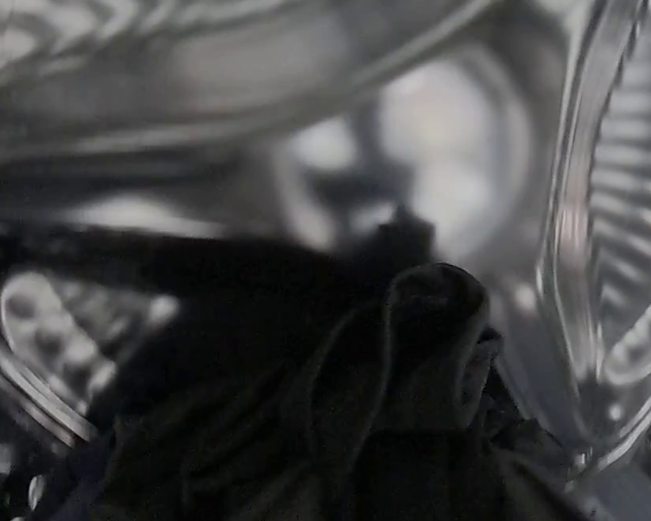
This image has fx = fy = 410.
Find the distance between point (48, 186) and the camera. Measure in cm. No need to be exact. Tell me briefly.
The distance from the camera to point (48, 186) is 16 cm.
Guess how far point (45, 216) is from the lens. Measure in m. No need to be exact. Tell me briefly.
Measured from the camera, point (45, 216) is 0.16 m away.
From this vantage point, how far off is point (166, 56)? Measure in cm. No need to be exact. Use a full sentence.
Seen from the camera, point (166, 56) lies at a depth of 13 cm.
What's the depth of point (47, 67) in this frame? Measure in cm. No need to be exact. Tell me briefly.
The distance between the lens and point (47, 67) is 14 cm.
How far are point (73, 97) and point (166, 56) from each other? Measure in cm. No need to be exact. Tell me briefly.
Point (73, 97) and point (166, 56) are 4 cm apart.
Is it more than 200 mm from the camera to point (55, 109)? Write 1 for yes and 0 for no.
0
